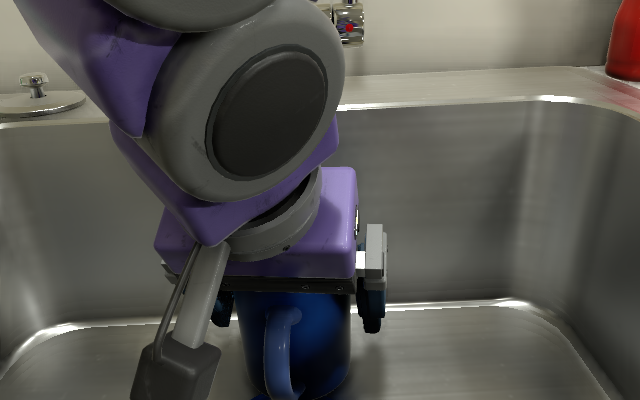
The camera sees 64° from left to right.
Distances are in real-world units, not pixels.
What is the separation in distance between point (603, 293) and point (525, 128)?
5.06 inches

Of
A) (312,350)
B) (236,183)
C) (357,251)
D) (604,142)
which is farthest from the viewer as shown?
(604,142)

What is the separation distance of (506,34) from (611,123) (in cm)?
14.9

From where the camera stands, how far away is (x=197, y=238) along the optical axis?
19.0cm

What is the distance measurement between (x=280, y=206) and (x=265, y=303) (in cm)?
11.1

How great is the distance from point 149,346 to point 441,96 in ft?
0.92

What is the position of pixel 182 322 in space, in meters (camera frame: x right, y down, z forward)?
(-0.054, 0.048, 0.200)

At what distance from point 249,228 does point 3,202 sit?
0.27 m

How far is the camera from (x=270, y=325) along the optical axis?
28.6cm

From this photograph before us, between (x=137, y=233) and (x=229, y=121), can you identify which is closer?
(x=229, y=121)

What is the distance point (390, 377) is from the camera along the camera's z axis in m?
0.36

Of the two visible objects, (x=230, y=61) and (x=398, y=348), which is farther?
(x=398, y=348)

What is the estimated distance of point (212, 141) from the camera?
0.14 m

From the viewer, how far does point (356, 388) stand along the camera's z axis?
1.153ft

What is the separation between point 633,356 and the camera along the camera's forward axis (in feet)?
1.05

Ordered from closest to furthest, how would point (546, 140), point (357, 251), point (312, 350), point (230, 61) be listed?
point (230, 61) → point (357, 251) → point (312, 350) → point (546, 140)

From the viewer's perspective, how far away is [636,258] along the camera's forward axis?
31.8 centimetres

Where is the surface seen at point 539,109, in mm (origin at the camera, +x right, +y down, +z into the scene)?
(161, -66, 374)

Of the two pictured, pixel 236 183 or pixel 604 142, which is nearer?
pixel 236 183

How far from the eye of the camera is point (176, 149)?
0.14m

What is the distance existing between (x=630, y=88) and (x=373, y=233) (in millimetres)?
242

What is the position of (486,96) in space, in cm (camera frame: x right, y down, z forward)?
(12.3, -7.6, 37.6)

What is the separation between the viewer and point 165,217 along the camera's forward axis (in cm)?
25.0
